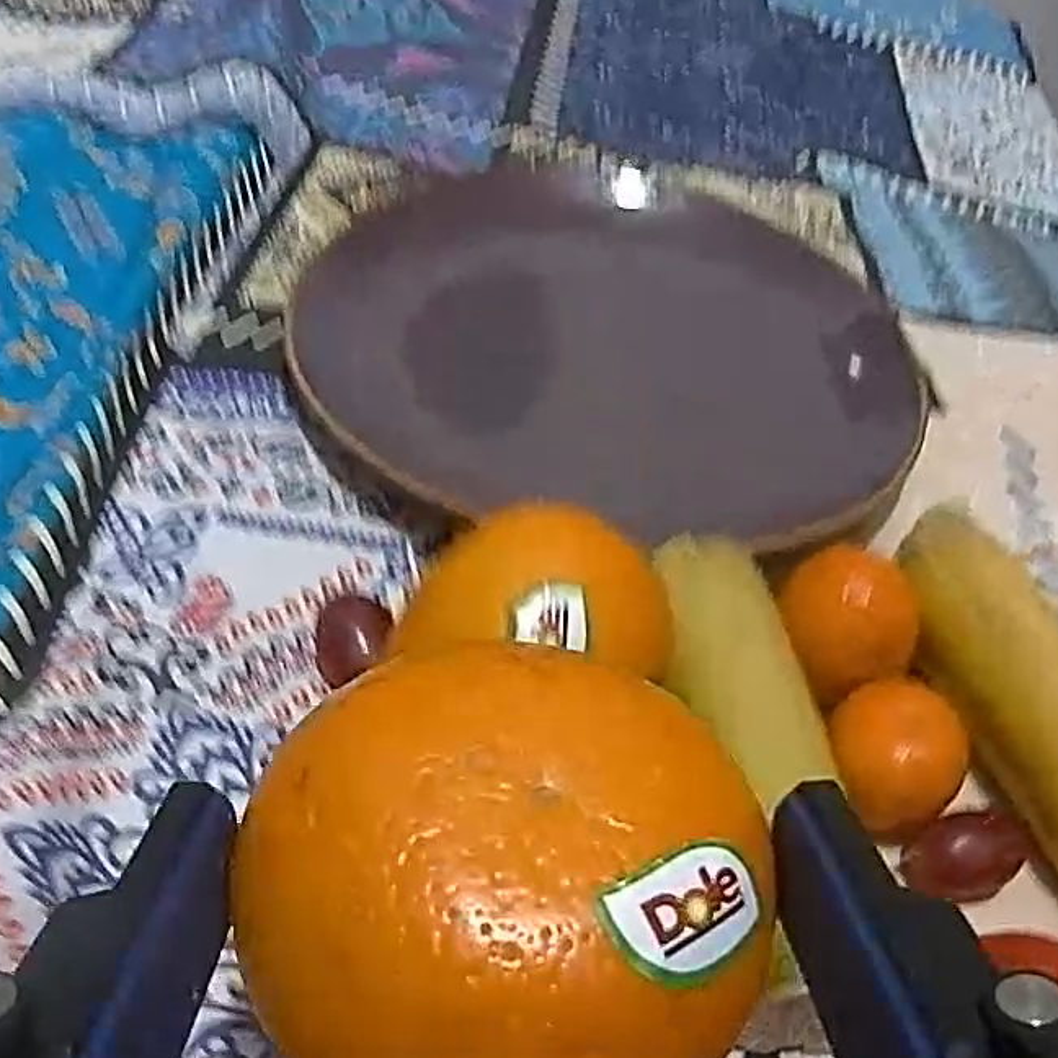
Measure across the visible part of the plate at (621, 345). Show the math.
Physical size ≈ 19.4 cm
Edges: (291, 304), (925, 396)
Apparent size = √((925 - 291)² + (396 - 304)²) = 641 px
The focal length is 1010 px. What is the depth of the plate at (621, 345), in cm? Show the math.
Depth = focal length × physical size / apparent size = 1010 × 19.4 / 641 = 30.6 cm
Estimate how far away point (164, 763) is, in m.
0.199
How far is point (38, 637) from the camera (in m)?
0.213
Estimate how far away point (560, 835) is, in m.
0.097
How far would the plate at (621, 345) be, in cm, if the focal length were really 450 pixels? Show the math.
Depth = focal length × physical size / apparent size = 450 × 19.4 / 641 = 13.6 cm
